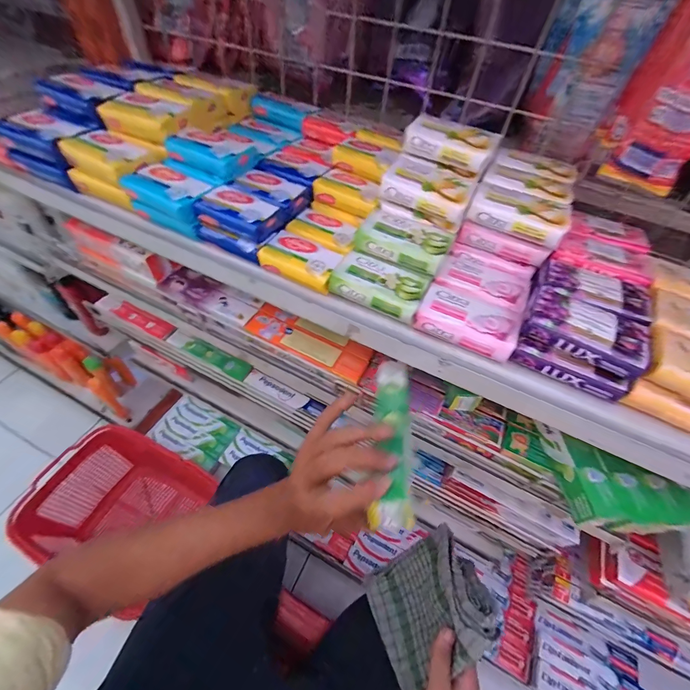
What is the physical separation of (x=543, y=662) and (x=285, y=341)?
32.17 inches

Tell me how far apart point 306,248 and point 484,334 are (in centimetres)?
18.1

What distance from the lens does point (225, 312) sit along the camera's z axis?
1.434 ft

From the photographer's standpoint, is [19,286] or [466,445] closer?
[466,445]

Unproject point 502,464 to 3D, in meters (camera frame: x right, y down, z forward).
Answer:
(0.171, 0.130, 0.363)

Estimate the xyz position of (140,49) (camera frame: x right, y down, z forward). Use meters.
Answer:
(-0.304, -0.439, 0.496)

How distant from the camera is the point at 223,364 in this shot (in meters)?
0.562

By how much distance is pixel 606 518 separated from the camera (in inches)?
11.23

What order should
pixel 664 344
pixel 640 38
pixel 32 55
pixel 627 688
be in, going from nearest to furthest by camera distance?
1. pixel 664 344
2. pixel 640 38
3. pixel 32 55
4. pixel 627 688

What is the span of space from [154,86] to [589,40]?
46.7 cm

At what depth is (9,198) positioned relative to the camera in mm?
518

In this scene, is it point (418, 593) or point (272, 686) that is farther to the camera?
point (272, 686)

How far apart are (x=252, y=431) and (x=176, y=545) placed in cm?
61.7

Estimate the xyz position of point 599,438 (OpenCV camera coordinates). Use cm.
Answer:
(20.5, 7.5, 26.9)

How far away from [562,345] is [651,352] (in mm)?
57

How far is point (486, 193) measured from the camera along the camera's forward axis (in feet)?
0.984

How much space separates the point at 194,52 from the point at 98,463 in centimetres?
90.6

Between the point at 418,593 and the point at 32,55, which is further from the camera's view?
the point at 32,55

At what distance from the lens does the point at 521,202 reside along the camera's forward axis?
0.295 m

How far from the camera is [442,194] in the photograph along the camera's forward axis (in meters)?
0.300

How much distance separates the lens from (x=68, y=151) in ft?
1.156

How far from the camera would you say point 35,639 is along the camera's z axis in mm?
257

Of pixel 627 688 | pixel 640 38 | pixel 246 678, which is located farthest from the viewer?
pixel 627 688
